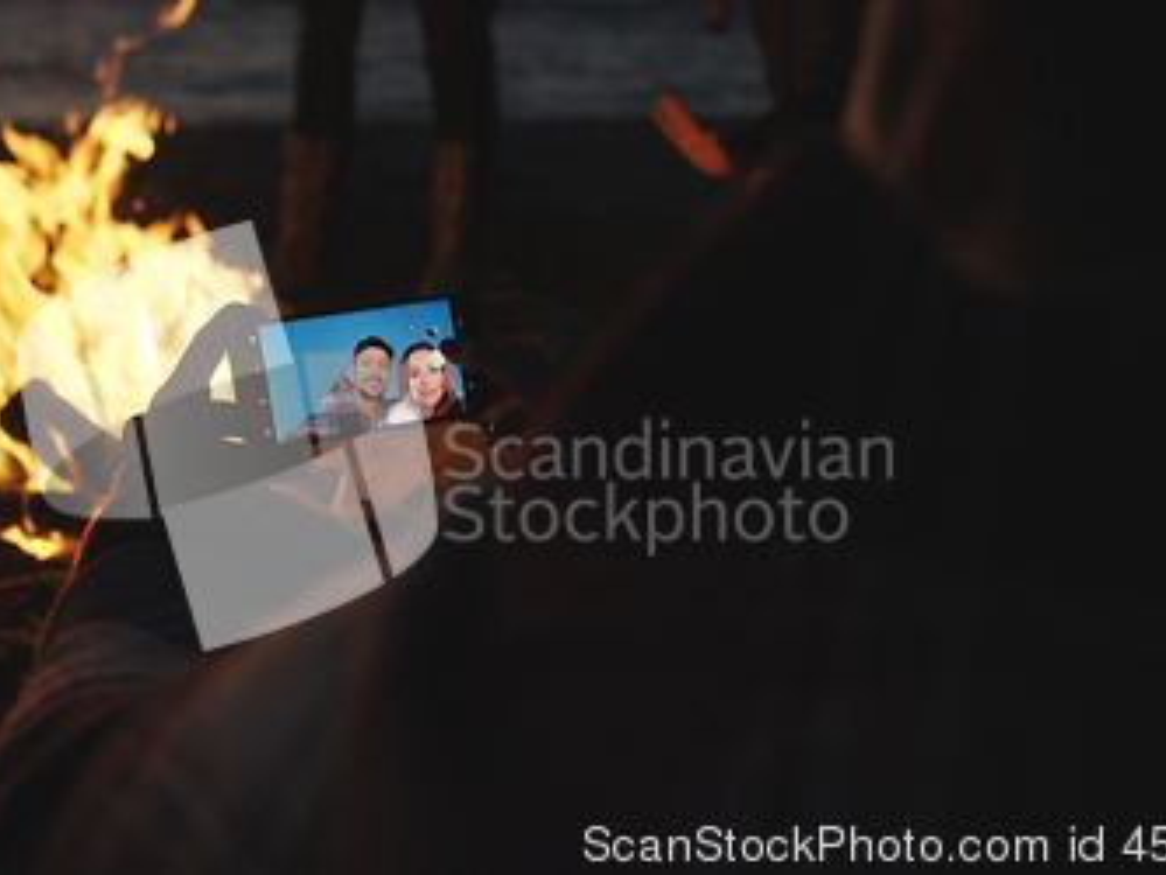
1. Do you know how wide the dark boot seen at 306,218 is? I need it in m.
0.09 metres
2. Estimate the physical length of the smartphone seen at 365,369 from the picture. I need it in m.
0.17 metres
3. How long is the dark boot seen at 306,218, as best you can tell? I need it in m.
0.32 metres
